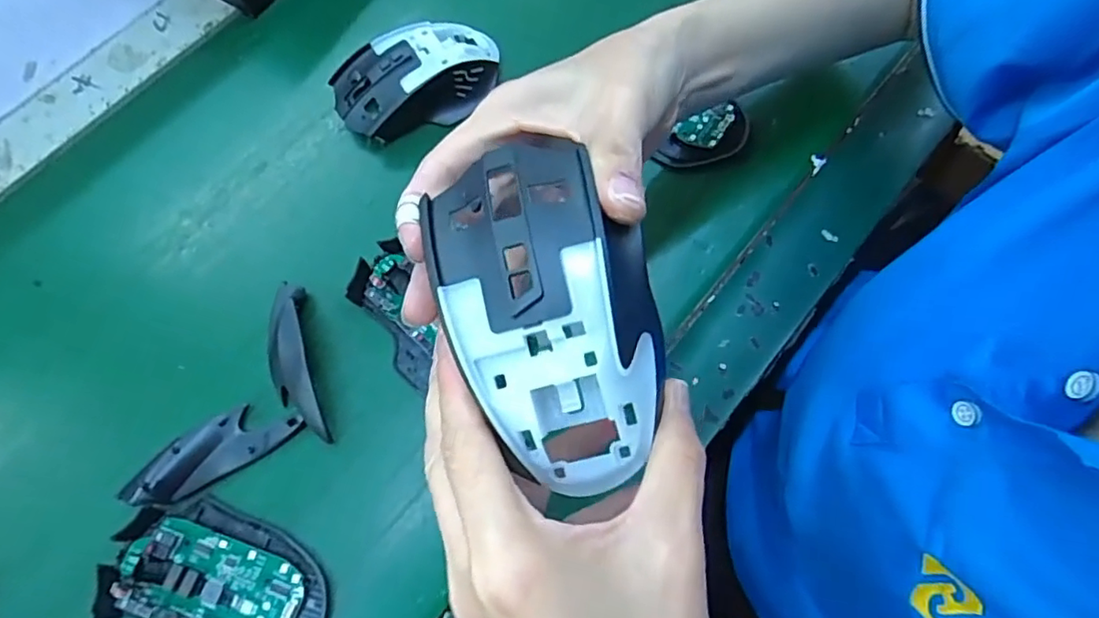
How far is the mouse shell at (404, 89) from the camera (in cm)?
40.0
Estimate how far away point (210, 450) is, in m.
0.324
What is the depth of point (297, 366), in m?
0.337
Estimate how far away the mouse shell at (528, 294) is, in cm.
19.3
